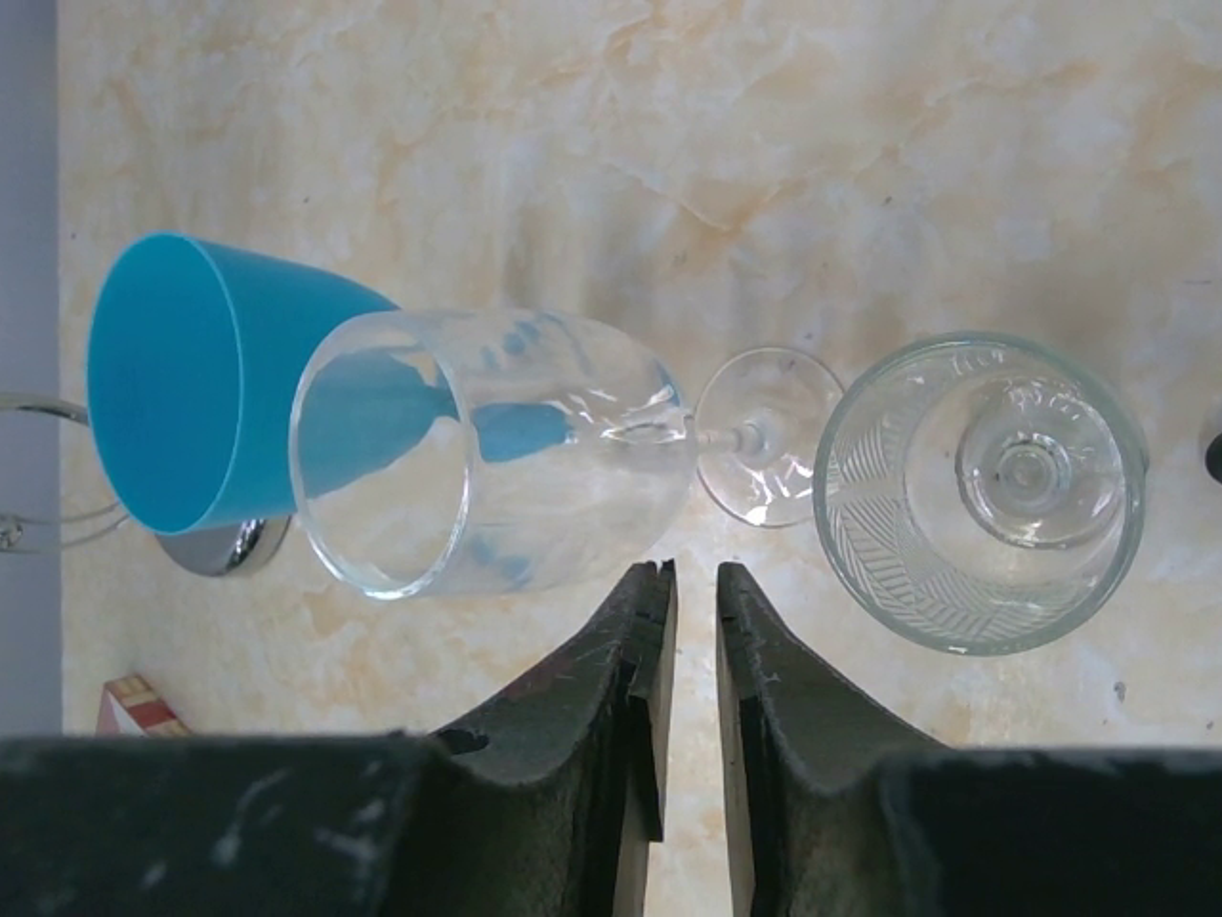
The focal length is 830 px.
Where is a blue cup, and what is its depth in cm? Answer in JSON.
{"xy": [268, 306], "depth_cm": 22.2}
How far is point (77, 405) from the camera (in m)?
0.602
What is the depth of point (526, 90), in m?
0.372
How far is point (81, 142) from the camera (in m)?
0.579
